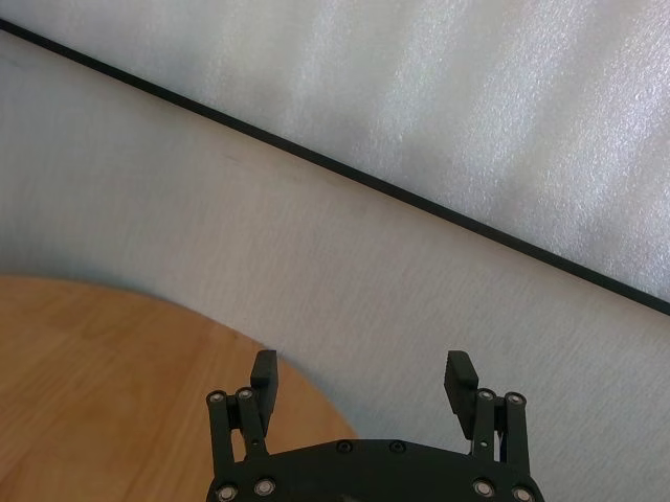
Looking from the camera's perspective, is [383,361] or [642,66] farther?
[383,361]

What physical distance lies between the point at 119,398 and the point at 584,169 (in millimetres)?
473

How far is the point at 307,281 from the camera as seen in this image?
19.45 inches

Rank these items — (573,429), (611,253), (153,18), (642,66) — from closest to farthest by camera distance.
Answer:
(642,66), (611,253), (153,18), (573,429)

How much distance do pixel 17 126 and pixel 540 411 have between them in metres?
0.734

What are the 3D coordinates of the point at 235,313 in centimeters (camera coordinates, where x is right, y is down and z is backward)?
(-12.7, 7.6, -52.6)

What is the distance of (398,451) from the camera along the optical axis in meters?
0.107

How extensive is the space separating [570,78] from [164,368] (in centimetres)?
47.5

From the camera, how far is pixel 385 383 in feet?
1.656

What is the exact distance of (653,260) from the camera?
387 millimetres

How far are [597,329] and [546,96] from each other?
9.78 inches

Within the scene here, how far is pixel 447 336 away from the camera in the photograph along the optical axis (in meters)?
0.473

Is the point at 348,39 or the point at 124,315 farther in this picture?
the point at 124,315

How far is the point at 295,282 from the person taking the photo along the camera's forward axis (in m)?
0.498

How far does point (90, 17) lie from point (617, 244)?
0.595 m

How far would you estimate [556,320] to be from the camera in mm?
442

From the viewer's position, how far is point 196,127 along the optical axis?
474mm

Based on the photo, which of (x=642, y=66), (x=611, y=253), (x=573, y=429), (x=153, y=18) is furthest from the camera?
(x=573, y=429)

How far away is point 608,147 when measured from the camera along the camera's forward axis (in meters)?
0.371

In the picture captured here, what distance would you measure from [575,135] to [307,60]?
0.867 feet

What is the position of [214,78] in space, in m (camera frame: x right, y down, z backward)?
(-0.128, -0.185, -0.435)

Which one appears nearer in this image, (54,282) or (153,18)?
(153,18)

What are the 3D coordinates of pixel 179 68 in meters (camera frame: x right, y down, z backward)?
(-0.167, -0.199, -0.440)
